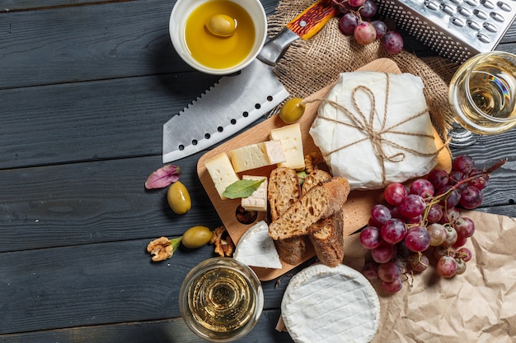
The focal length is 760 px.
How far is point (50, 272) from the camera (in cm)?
88.8
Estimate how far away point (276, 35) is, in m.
0.87
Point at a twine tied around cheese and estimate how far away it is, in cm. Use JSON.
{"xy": [371, 129], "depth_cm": 82.2}
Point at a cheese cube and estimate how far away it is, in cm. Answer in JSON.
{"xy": [290, 146], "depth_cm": 84.5}
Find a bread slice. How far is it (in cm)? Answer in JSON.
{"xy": [326, 227], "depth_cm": 81.2}
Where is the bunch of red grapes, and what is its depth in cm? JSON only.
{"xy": [423, 225], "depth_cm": 80.9}
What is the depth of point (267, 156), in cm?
83.2
